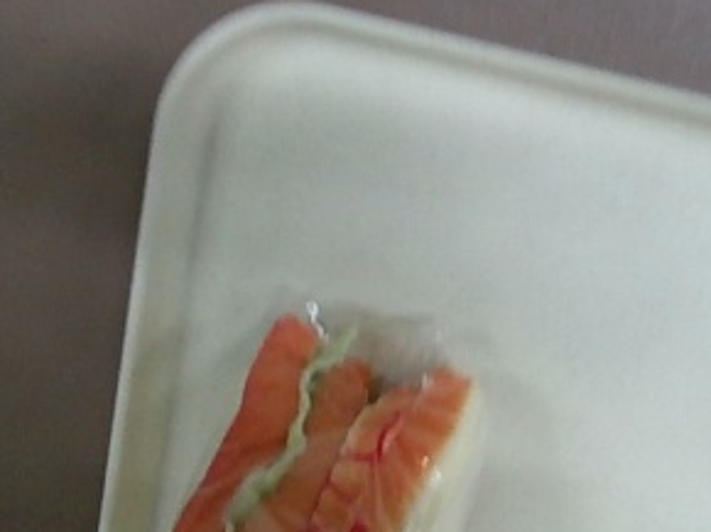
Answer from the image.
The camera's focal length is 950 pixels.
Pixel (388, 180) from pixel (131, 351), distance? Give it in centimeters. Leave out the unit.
7.9
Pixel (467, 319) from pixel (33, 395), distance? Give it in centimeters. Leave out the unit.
11.7
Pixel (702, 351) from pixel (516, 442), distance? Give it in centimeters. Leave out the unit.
5.3
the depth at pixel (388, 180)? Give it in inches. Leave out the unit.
9.1
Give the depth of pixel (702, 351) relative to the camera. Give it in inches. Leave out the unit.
9.1
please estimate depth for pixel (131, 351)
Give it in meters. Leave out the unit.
0.248
